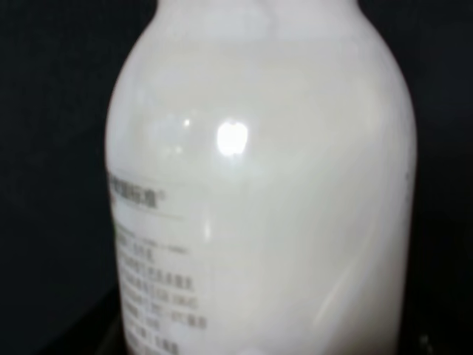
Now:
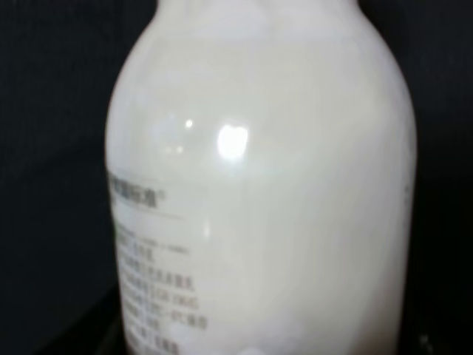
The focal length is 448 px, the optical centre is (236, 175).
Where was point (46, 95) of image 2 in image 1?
[82, 82]
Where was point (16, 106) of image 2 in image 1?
[58, 91]
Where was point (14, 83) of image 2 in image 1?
[57, 74]
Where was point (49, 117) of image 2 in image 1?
[83, 99]
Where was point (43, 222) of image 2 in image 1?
[79, 180]
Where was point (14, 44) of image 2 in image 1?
[57, 44]
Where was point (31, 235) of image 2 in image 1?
[70, 191]
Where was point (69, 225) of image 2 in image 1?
[99, 183]
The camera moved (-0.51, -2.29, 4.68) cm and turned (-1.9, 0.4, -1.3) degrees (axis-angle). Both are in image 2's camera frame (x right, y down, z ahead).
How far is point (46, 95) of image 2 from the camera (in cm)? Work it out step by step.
Same point in image 1: (82, 82)
Lens distortion: small
Without the rotation = (82, 82) rotated by (1.9, -0.4, 1.3) degrees = (80, 63)
Parallax in x = 80 − 46 = 34 px
Pixels from centre = 80 − 236 = -156 px
Depth = (focal length × move right − pixels from centre × move ahead) / parallax = (448 × (-0.51) − (-156) × 4.68) / 34 = (-228.48 − (-730.08)) / 34 = 501.6 / 34 = 14.8 cm
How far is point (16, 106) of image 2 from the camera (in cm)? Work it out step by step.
Same point in image 1: (58, 91)
Lens distortion: small
Without the rotation = (58, 91) rotated by (1.9, -0.4, 1.3) degrees = (55, 71)
Parallax in x = 55 − 16 = 39 px
Pixels from centre = 55 − 236 = -181 px
Depth = (focal length × move right − pixels from centre × move ahead) / parallax = (448 × (-0.51) − (-181) × 4.68) / 39 = (-228.48 − (-847.08)) / 39 = 618.6 / 39 = 15.9 cm
